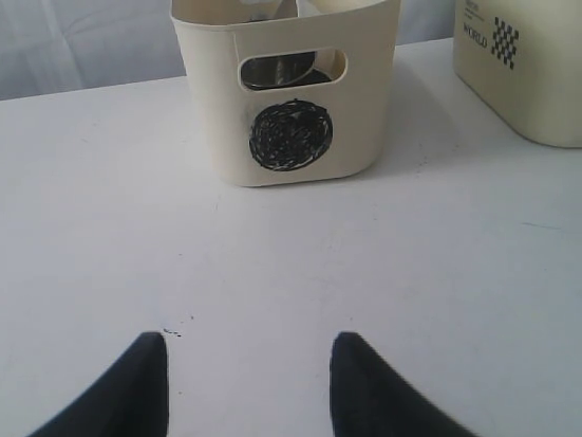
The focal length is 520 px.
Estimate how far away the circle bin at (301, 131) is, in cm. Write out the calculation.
Actual size ≈ 14.3 cm
Edge pixels: (192, 93), (388, 93)
Apparent size = 388 - 192 = 196 px
Depth = focal length × actual size / apparent size = 520 × 14.3 / 196 = 37.9 cm
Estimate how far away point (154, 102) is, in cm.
63.1
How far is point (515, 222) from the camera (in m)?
0.369
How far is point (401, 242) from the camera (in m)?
0.364
